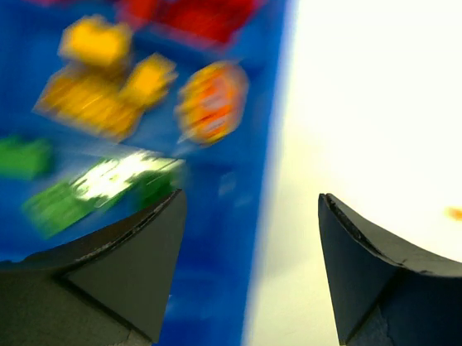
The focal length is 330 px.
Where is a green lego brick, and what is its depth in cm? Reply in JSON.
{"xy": [25, 161], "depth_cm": 22.2}
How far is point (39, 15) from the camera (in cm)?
23.9
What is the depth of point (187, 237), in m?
0.28
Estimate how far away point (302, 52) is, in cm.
34.6
